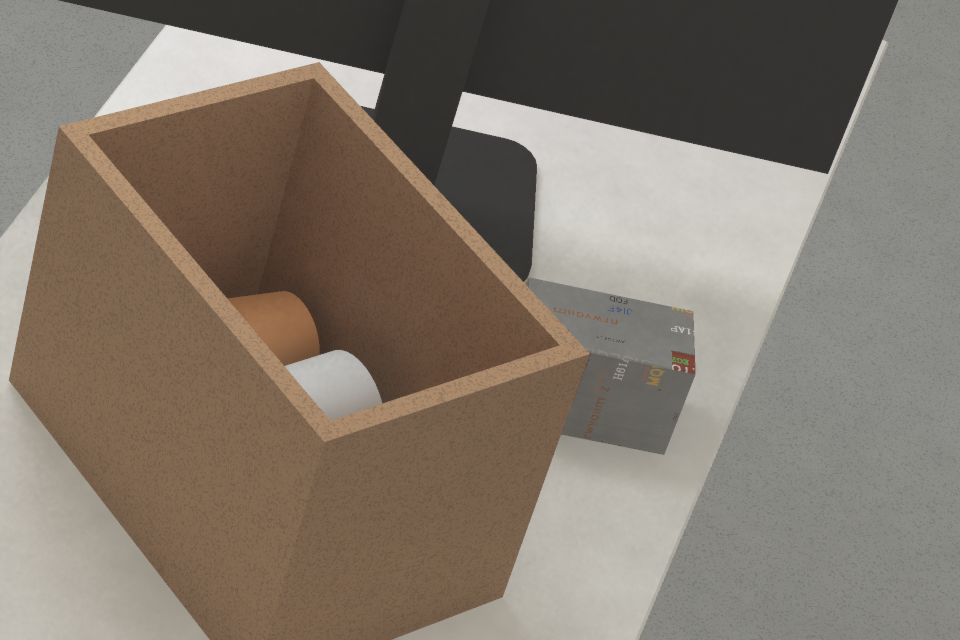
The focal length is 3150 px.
Operator: From the camera, how far is the box at column 625, row 365?
a) 0.56 meters b) 2.15 meters c) 1.10 meters
Robot: b)
Operator: Tell which is farther away: the surface at column 367, row 329 or the surface at column 250, row 67.
a) the surface at column 250, row 67 b) the surface at column 367, row 329
Robot: a)
Operator: Which one is farther, camera-wise: the surface at column 675, row 227 or the surface at column 266, row 605?
a) the surface at column 266, row 605 b) the surface at column 675, row 227
Robot: b)
Operator: How far back from the lens is the monitor at column 574, row 67?
a) 1.15 meters b) 2.26 meters c) 8.68 meters d) 4.43 meters
Robot: b)
Operator: What's the depth of the surface at column 305, row 198 in this frame?
a) 3.21 meters b) 1.38 meters c) 2.10 meters
Robot: c)
Operator: does the surface at column 268, row 191 exceed 1 meter in distance from the camera
a) No b) Yes
Robot: b)
